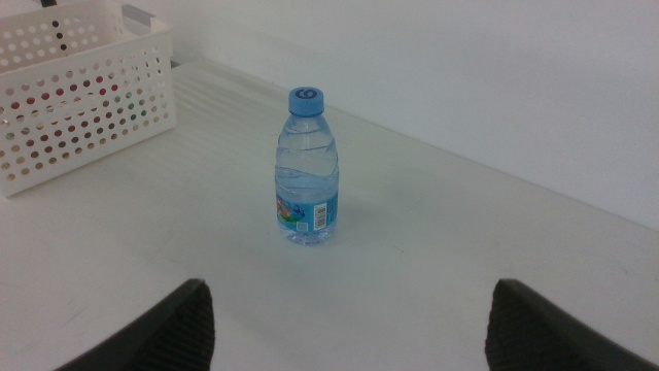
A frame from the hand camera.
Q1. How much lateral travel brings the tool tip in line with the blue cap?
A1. Around 2.9 cm to the left.

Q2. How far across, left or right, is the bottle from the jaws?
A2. About 2.8 cm to the left, I think.

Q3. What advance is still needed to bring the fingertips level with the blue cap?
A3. Something like 30.3 cm.

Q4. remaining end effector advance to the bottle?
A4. 30.9 cm ahead.

